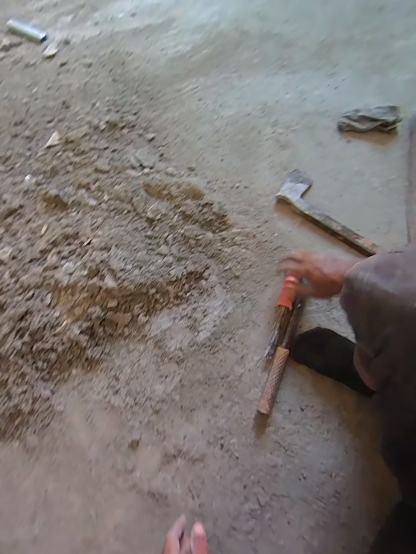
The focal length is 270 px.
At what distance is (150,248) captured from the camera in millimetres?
623

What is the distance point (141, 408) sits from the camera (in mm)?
523

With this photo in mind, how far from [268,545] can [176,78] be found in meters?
1.198

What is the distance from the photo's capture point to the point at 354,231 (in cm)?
68.3

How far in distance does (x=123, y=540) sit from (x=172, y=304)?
414mm

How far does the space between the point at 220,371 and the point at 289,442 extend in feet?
0.593

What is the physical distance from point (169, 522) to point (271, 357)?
1.103 ft

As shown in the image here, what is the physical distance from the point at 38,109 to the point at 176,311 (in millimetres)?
757

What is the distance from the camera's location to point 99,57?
2.990 ft

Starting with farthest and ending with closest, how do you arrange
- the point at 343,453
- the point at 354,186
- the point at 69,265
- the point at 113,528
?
the point at 354,186
the point at 69,265
the point at 343,453
the point at 113,528

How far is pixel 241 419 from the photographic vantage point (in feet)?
1.711

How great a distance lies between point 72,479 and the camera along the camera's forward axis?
482 mm

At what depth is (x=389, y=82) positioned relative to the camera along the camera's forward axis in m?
0.872

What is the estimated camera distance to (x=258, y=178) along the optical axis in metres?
0.738

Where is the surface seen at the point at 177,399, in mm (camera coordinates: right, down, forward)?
(-60, 240, 530)

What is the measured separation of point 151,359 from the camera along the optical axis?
55.5 cm

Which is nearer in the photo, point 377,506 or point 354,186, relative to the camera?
point 377,506

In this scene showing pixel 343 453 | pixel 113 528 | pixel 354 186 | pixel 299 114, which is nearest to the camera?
pixel 113 528

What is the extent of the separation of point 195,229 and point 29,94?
2.363 feet

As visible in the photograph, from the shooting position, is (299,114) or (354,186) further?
(299,114)

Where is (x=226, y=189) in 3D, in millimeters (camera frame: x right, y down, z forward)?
(49, -233, 718)

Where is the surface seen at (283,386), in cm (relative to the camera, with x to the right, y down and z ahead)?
(15.3, 22.4, 54.9)

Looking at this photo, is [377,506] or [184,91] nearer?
[377,506]
